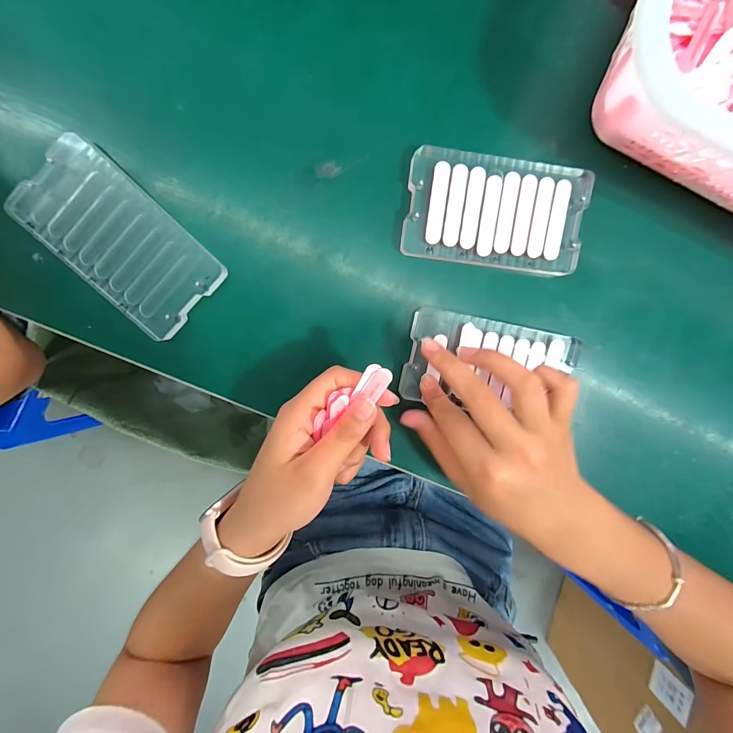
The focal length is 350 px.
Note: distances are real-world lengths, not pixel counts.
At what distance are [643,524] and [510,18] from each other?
35.8cm

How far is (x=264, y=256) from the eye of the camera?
241 millimetres

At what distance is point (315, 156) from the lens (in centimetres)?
23.2

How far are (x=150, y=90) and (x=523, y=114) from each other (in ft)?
0.804

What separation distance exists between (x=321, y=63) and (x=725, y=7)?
9.71 inches

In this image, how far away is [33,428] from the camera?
1.967 ft

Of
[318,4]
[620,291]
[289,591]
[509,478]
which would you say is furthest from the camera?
[289,591]

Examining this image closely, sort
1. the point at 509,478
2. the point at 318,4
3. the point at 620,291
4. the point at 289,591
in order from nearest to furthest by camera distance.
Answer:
the point at 509,478 < the point at 318,4 < the point at 620,291 < the point at 289,591

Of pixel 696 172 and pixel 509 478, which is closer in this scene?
pixel 509 478

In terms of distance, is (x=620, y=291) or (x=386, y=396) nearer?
(x=386, y=396)

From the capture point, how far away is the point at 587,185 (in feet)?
0.780

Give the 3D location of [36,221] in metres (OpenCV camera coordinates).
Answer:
(-0.211, -0.093, 0.222)

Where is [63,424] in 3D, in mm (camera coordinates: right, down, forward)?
(-567, 109, 650)

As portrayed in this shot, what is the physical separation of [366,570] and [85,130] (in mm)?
400

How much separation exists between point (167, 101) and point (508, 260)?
0.808 feet

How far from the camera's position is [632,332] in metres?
0.277

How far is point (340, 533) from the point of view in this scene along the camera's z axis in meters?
0.369

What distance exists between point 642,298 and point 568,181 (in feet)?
0.373

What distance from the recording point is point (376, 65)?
224 mm

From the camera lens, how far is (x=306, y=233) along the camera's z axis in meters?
0.241

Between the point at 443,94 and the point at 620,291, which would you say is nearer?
the point at 443,94

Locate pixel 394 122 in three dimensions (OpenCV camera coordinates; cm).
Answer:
(1.9, -16.2, 23.1)

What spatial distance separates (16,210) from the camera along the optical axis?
0.221 metres
